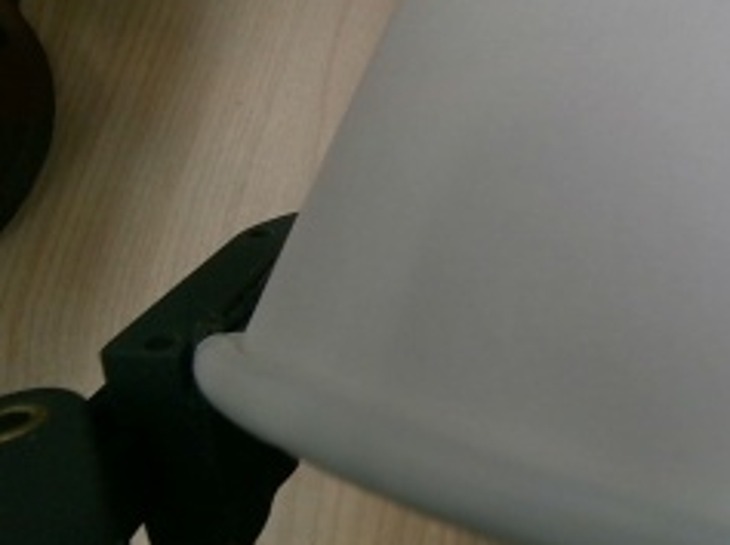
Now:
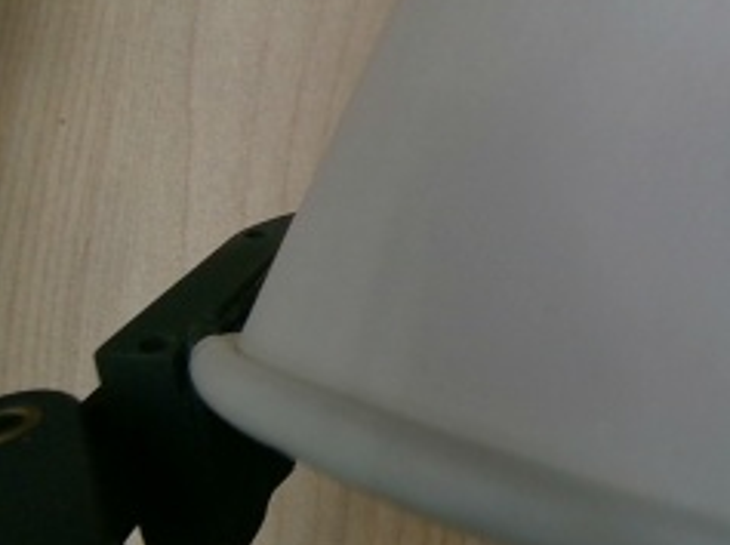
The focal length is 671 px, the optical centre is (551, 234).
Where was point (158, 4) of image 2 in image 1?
[312, 35]
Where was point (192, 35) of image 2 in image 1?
[332, 56]
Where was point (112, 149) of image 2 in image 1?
[269, 123]
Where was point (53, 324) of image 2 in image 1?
[213, 237]
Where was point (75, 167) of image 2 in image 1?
[243, 133]
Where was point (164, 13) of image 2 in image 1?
[315, 41]
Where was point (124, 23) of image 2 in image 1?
[288, 45]
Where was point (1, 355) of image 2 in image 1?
[175, 254]
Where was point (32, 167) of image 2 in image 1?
[215, 131]
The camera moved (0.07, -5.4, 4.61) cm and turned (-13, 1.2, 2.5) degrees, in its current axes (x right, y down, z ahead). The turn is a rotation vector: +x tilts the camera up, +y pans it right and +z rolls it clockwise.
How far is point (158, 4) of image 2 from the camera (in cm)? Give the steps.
Match in image 1: (312, 35)
Lens distortion: small
With the camera's turn undone = (312, 35) rotated by (13, -1.2, -2.5) degrees = (258, -136)
Disparity in y = -136 - 4 = -140 px
Pixels from centre = -136 - 234 = -370 px
Depth = (focal length * move down - pixels from centre * move ahead) / disparity = (671 * (-5.4) - (-370) * 4.61) / (-140) = (-3623.4 - (-1705.7)) / (-140) = -1917.7 / (-140) = 13.7 cm
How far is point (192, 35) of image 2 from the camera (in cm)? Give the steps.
Match in image 1: (332, 56)
Lens distortion: small
With the camera's turn undone = (332, 56) rotated by (13, -1.2, -2.5) degrees = (283, -111)
Disparity in y = -111 - 35 = -146 px
Pixels from centre = -111 - 234 = -345 px
Depth = (focal length * move down - pixels from centre * move ahead) / disparity = (671 * (-5.4) - (-345) * 4.61) / (-146) = (-3623.4 - (-1590.45)) / (-146) = -2032.95 / (-146) = 13.9 cm
